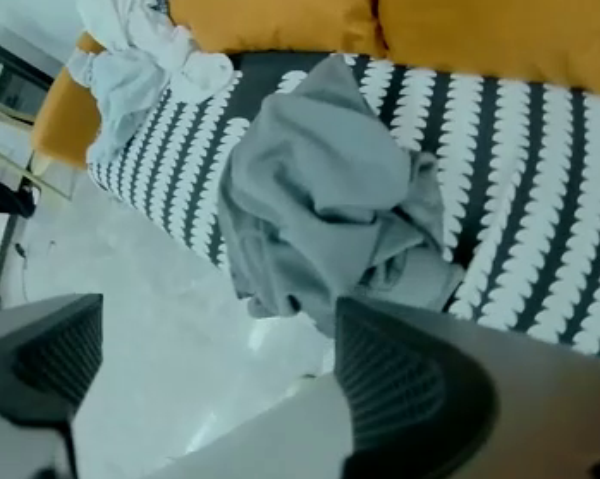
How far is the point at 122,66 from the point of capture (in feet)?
1.149

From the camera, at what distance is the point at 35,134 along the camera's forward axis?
0.374m

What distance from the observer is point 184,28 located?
13.06 inches

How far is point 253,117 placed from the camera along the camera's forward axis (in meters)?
0.337

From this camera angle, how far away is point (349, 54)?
289mm

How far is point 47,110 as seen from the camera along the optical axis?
0.369 meters

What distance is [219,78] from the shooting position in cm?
35.3
